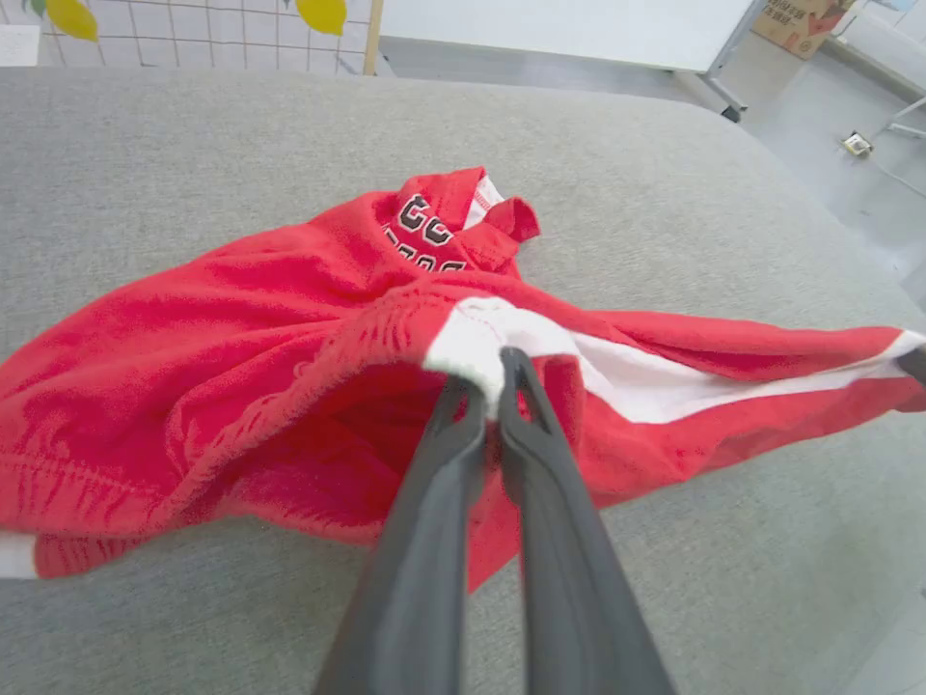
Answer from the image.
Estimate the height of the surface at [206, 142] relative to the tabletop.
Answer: Roughly 0 mm
